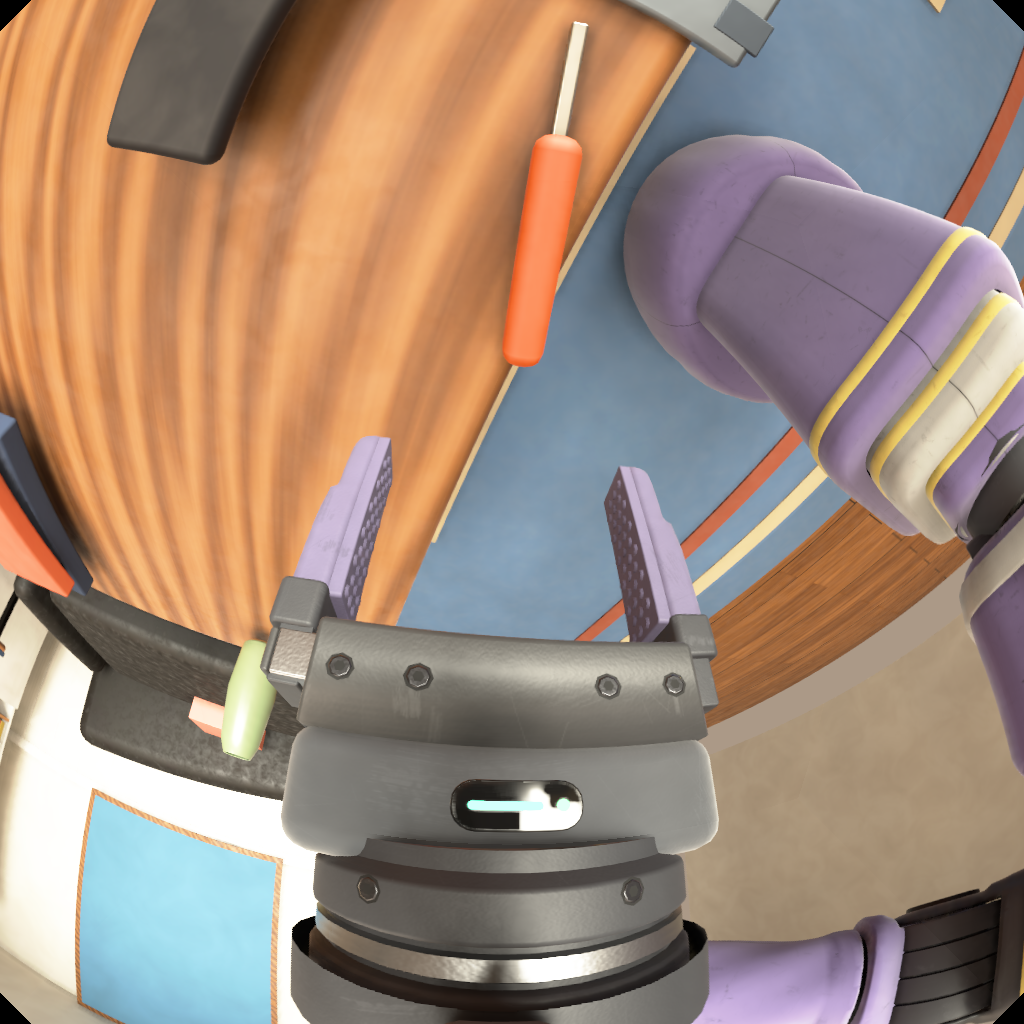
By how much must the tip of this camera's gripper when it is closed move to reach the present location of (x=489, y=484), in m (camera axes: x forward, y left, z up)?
(0.830, 0.049, 0.050)

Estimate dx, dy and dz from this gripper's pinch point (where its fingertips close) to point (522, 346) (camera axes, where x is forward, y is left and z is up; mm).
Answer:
(101, -8, 82)

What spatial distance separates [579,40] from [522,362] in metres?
0.20

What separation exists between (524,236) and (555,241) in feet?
0.05

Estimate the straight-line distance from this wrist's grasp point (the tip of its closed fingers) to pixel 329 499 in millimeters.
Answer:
54

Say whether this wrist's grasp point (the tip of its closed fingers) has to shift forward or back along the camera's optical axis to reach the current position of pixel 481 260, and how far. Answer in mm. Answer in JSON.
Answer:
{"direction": "forward", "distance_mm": 86}

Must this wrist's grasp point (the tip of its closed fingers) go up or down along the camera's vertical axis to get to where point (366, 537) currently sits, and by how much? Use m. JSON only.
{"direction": "down", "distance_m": 0.019}

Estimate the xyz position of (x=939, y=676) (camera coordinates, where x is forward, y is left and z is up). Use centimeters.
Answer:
(197.1, -345.7, -133.0)

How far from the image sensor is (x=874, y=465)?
0.770ft

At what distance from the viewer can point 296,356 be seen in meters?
0.25

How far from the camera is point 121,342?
8.65 inches

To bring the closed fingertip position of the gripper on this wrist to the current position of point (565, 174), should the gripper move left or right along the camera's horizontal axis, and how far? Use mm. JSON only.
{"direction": "right", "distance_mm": 29}

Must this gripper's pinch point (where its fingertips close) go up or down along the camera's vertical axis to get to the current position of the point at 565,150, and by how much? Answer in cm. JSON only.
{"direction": "up", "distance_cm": 16.1}

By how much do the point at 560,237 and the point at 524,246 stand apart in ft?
0.06

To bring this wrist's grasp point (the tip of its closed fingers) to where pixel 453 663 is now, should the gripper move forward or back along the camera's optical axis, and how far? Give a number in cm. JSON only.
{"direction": "back", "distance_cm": 6.4}

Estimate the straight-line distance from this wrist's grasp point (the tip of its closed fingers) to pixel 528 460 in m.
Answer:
0.79

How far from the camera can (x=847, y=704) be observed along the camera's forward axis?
9.003 ft

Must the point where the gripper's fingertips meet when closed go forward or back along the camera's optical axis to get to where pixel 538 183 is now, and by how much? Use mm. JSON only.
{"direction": "forward", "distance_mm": 34}

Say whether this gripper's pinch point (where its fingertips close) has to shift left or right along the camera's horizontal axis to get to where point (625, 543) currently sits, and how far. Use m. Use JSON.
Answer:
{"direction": "right", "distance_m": 0.034}

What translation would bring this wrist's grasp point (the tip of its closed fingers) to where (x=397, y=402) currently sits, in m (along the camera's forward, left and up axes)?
(0.156, 0.079, 0.065)
